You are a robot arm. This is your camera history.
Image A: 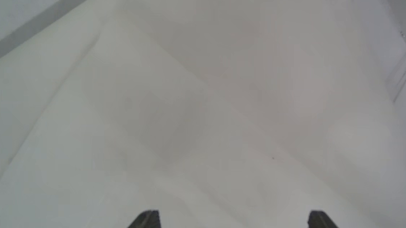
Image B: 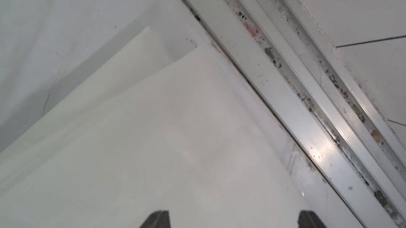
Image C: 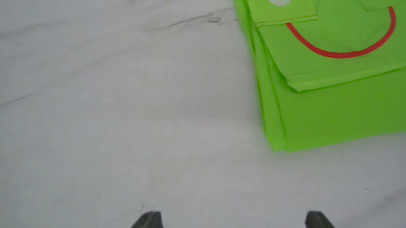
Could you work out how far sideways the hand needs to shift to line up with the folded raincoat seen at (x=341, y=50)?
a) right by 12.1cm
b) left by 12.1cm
a

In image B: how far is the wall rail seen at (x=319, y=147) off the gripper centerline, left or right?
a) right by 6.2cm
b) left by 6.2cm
a

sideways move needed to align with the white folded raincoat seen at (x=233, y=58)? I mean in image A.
left by 0.2cm

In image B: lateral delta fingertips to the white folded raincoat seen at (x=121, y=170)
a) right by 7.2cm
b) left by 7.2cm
b

